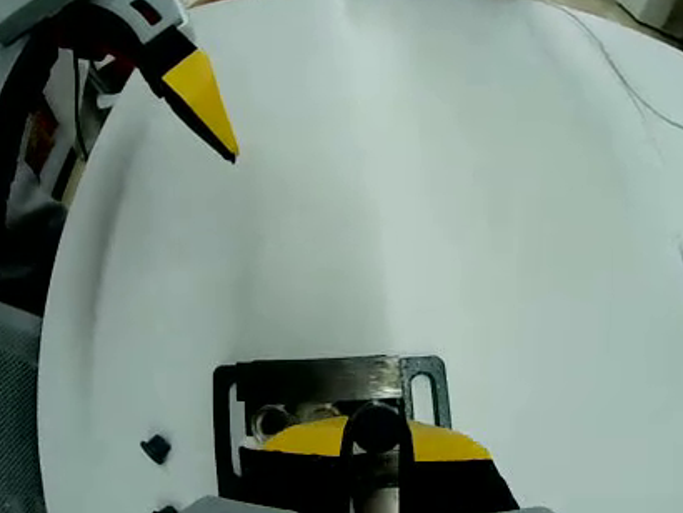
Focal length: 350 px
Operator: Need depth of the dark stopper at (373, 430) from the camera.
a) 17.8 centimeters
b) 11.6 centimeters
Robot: b
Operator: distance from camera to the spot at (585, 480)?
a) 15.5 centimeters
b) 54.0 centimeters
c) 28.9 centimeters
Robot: a
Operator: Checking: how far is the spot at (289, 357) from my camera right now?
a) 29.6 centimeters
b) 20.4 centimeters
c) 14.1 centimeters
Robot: b
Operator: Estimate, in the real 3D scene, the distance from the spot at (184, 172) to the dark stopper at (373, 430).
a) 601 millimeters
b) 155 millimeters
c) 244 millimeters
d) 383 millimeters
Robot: c
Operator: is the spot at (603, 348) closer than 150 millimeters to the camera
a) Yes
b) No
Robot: b
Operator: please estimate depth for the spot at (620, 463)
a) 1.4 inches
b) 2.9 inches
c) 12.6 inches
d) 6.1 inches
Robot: d
